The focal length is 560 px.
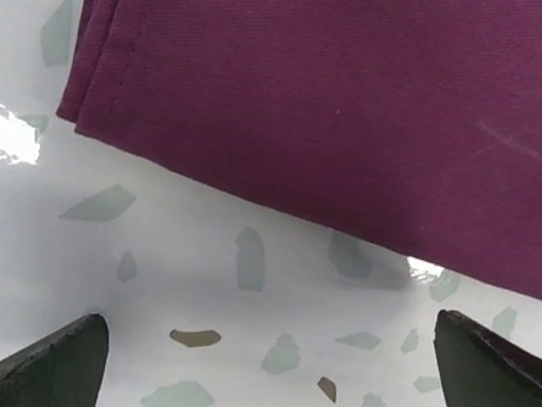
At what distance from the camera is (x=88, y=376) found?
0.134 m

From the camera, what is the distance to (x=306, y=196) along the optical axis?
145 millimetres

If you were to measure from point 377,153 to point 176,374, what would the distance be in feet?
0.278

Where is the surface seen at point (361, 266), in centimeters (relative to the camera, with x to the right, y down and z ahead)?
(2.5, 1.8, 15.5)

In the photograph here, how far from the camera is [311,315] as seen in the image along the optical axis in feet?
0.520

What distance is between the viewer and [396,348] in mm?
166

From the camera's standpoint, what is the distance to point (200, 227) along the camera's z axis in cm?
14.6

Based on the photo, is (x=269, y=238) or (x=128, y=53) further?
(x=269, y=238)

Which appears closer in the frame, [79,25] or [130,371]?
[79,25]

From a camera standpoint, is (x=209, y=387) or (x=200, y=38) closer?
(x=200, y=38)

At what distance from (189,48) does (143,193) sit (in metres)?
0.037

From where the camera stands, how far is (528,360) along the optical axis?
0.102 metres

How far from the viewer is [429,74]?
13.8cm

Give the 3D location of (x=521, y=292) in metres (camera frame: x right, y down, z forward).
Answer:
(0.075, 0.027, 0.163)

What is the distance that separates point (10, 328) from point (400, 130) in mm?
115

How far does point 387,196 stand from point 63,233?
8.3cm

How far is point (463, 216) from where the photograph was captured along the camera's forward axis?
15.2 cm

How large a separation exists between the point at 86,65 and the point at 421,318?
0.371 feet

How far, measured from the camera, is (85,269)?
0.147 m

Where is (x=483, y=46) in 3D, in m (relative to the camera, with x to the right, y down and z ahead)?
(0.052, -0.039, 0.136)

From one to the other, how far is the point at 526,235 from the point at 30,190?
0.436 feet
